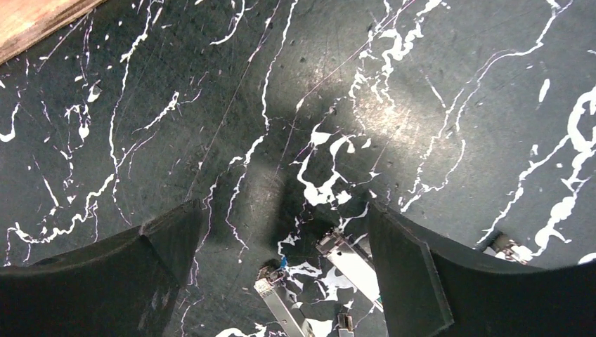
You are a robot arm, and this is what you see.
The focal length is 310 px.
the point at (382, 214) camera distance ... 122 mm
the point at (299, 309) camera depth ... 177 mm
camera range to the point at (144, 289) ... 93 mm
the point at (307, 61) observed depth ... 150 mm
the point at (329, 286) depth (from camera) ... 173 mm
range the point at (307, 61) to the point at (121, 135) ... 109 mm
